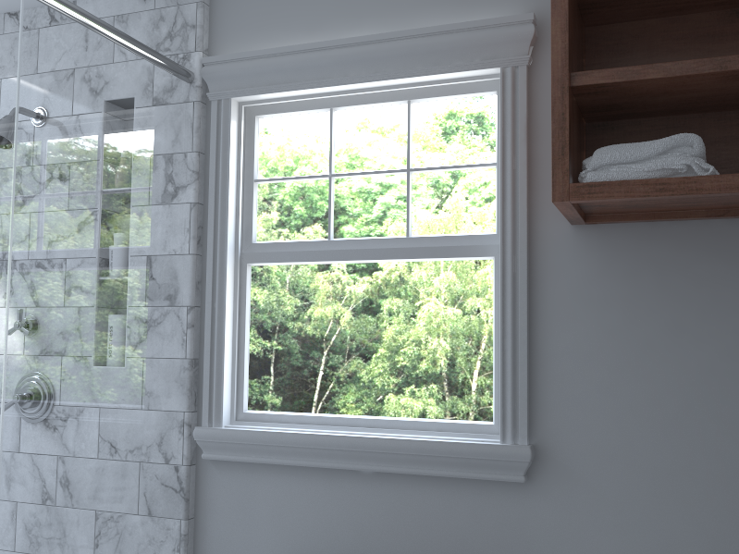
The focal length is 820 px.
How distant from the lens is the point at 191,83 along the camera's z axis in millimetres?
2595

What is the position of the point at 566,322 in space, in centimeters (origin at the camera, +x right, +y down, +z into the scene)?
(52, 12, 216)

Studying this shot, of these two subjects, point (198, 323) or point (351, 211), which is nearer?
point (198, 323)

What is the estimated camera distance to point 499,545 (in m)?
2.17

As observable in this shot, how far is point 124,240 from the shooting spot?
18.2 feet

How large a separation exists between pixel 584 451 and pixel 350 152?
14066mm

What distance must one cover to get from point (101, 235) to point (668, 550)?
14.3ft

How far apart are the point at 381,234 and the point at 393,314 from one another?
158 cm

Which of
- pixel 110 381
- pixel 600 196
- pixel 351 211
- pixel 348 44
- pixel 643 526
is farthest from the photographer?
pixel 351 211

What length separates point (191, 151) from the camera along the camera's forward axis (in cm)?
257

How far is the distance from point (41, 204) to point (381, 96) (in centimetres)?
357

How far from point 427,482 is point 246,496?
0.57m

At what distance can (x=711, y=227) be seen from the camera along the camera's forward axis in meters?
2.06

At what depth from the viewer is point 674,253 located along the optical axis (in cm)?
208

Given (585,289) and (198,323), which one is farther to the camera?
(198,323)

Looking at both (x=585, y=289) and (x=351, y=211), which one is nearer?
(x=585, y=289)

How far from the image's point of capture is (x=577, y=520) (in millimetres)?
2110

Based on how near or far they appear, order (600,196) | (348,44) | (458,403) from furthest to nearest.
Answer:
(458,403), (348,44), (600,196)

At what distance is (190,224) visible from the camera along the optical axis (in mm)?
2550

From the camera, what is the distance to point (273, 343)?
48.8ft

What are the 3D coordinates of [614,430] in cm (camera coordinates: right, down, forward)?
(62, 39, 210)

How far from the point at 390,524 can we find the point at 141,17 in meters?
1.79

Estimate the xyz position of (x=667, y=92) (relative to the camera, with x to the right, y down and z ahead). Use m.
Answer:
(0.69, -0.43, 1.91)
